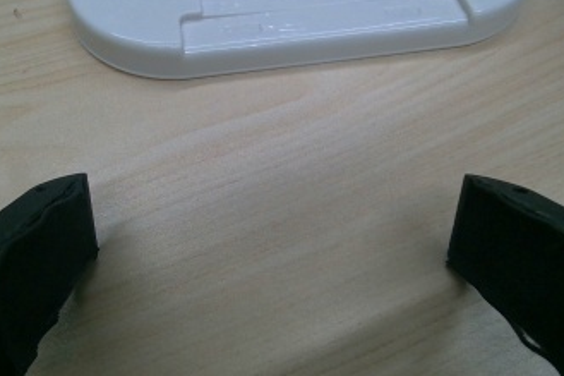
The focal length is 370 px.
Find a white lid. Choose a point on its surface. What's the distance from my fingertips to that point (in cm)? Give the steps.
Where the fingertips would meet: pixel (272, 191), depth ≈ 11.2 cm
White lid: pixel (175, 19), depth ≈ 11.7 cm
Ahead = object depth − fingertip depth = 11.7 − 11.2 = 0.5 cm
Right of the fingertips ≈ -3.0 cm
Down from the fingertips ≈ -5.4 cm
Total distance = √(ahead² + right² + down²) = √(0.5² + (-3.0)² + (-5.4)²) = 6.2 cm
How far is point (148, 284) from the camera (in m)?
0.094
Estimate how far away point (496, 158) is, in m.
0.110
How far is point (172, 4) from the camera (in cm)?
12.0
